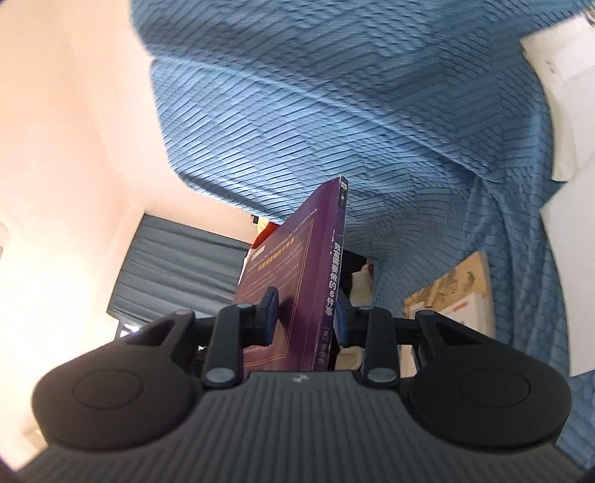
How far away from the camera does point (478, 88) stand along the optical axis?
226 millimetres

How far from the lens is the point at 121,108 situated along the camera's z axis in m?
1.95

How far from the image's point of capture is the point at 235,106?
1.201 feet

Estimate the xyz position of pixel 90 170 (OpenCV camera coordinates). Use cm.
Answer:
(-237.3, -68.4, 236.0)

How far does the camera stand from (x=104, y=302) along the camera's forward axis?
2.81m

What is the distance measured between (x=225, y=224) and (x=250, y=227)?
1.019ft

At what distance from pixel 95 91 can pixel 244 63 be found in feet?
8.82

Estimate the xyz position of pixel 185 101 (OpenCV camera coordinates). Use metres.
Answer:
(-0.187, -0.208, 0.376)

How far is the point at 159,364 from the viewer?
0.06 meters

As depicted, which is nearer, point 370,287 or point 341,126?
point 341,126

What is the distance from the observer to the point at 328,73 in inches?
10.06

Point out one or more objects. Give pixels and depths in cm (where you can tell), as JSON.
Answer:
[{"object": "blue sofa cover", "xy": [334, 111]}, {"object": "purple book", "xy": [293, 282]}, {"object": "peach wall", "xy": [74, 148], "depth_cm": 202.1}]

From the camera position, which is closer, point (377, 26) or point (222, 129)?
point (377, 26)

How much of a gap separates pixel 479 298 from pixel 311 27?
1.120ft

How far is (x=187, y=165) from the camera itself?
0.54 metres

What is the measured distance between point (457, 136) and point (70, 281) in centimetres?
350.0

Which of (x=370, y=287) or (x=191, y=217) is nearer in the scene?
(x=370, y=287)

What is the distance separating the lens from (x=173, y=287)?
325.7 centimetres
